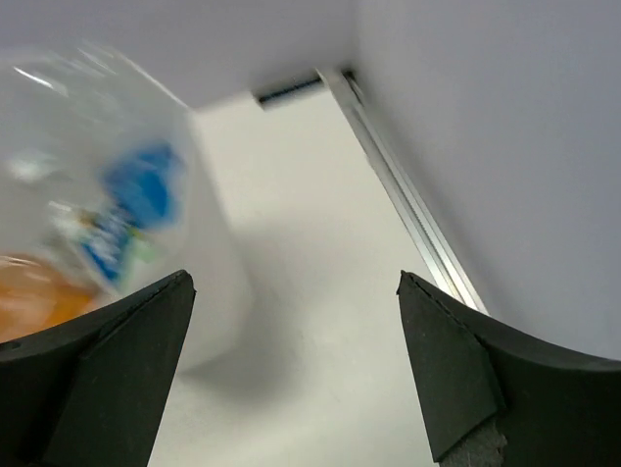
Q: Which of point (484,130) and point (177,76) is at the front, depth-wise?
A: Point (484,130)
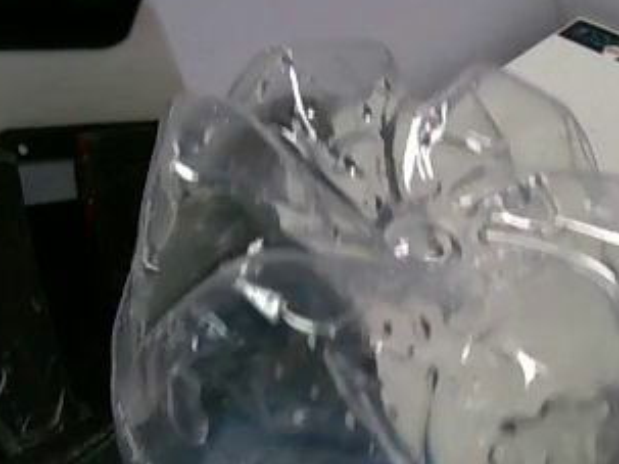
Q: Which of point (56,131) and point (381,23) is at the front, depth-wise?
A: Point (56,131)
